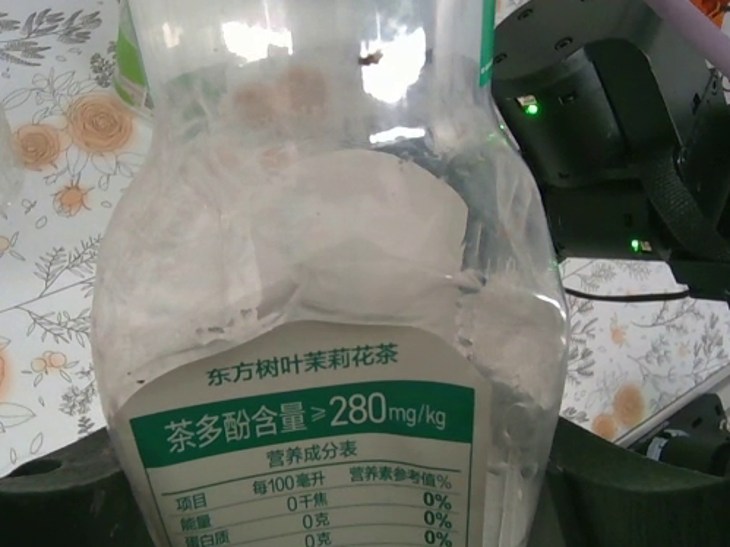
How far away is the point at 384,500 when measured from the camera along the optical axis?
7.2 centimetres

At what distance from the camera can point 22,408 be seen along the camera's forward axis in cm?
32.7

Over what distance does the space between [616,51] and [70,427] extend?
0.343 metres

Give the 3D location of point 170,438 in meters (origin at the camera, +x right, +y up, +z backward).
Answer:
(-0.024, -0.021, -0.070)

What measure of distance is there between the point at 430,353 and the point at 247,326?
2.3cm

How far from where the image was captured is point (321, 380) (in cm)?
6.9

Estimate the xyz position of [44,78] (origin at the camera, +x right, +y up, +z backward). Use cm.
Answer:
(-20.4, 12.4, -35.7)

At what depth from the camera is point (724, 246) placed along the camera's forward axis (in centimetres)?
21.9

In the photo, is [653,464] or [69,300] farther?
[69,300]

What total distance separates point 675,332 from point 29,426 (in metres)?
0.576

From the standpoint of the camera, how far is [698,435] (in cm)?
56.7

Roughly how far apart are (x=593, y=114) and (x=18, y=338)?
0.328 metres

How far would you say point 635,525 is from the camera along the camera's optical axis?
1.88 inches

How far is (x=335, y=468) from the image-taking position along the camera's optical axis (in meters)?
0.070

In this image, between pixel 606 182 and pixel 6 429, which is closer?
pixel 606 182

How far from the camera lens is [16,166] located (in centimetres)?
30.7

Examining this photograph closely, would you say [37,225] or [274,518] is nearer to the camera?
[274,518]

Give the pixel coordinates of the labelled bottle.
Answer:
(321, 300)
